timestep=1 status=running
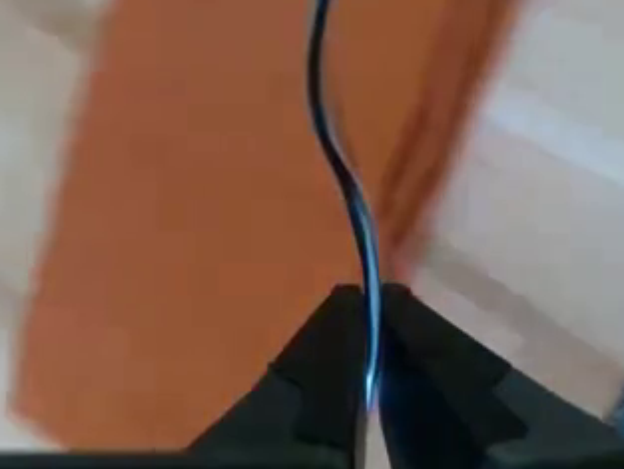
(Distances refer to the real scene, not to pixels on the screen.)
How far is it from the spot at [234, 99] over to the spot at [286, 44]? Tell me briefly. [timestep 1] It comes to 0.024 metres.
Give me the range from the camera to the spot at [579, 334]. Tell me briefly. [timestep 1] About 0.167 metres from the camera.
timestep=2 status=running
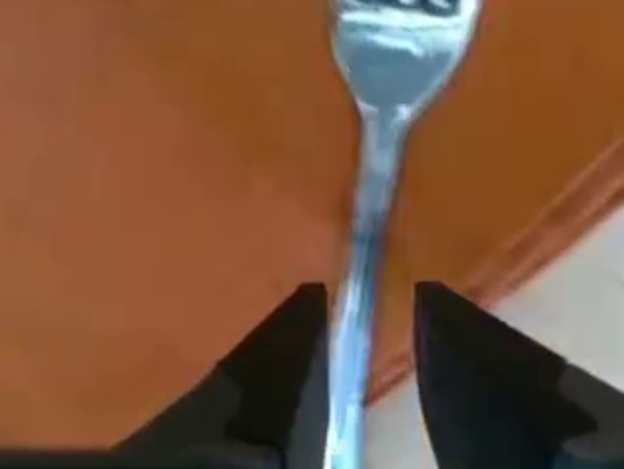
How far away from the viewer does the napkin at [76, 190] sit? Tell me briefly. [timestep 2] Somewhere near 0.138 metres.
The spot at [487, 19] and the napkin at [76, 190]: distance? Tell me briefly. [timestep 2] Close to 0.092 metres.
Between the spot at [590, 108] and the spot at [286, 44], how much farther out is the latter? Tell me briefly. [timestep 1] The spot at [286, 44] is farther by 0.033 metres.
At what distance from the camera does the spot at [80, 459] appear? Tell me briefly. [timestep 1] About 0.036 metres.
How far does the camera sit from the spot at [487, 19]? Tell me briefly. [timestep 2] Close to 0.125 metres.
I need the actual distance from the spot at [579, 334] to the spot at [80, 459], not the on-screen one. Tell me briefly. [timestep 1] It comes to 0.155 metres.
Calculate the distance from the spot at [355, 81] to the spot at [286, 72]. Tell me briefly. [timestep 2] Looks like 0.014 metres.
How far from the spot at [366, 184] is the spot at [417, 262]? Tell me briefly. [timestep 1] I get 0.027 metres.
